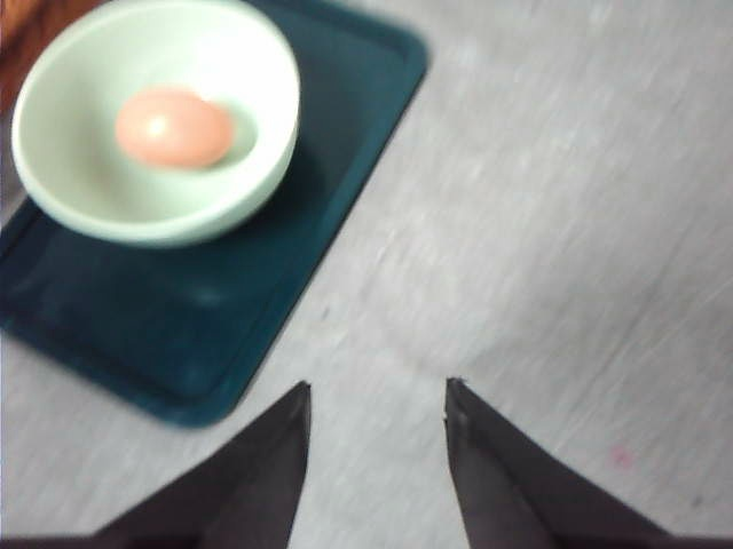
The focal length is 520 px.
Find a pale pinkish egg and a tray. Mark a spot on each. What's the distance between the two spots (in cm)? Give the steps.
Pale pinkish egg: at (166, 128), depth ≈ 25.0 cm
Tray: at (172, 328), depth ≈ 26.8 cm
Gap across the image ≈ 9.8 cm
Depth gap = 26.8 - 25.0 = 1.8 cm
Total distance = sqrt(gap across the image^2 + depth gap^2) = sqrt(9.8^2 + 1.8^2) = 10.0 cm
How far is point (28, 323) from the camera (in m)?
0.268
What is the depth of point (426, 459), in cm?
24.9
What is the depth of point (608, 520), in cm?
7.0
